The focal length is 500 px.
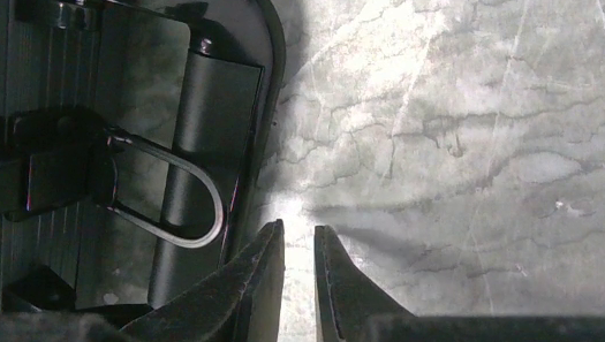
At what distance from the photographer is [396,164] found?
0.474ft

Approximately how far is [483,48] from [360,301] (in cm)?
7.7

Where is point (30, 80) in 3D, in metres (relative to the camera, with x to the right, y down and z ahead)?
(-0.075, -0.025, 0.140)

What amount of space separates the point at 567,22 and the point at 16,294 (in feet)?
0.58

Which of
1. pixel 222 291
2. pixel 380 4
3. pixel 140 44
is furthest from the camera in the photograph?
pixel 140 44

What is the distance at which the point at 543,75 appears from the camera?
0.12 meters

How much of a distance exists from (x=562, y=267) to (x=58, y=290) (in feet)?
0.51

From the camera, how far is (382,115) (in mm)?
143

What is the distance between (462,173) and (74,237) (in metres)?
0.13

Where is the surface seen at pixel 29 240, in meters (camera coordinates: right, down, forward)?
(-0.087, 0.022, 0.162)

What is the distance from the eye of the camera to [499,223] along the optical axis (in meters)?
0.14

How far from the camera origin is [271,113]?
151 mm

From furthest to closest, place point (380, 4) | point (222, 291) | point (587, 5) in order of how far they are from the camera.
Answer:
point (380, 4), point (587, 5), point (222, 291)

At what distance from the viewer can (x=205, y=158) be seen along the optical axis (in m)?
0.15

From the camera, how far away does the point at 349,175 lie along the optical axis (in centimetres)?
15.2

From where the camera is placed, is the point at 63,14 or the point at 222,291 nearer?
the point at 222,291

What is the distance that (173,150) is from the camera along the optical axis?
152mm

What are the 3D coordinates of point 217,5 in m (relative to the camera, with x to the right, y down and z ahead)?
(-0.023, -0.044, 0.133)

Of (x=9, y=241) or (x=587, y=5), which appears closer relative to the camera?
(x=587, y=5)

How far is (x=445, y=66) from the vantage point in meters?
0.13

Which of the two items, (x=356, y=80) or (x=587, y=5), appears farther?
(x=356, y=80)

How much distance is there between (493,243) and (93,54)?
0.13 meters

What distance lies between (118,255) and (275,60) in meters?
0.12
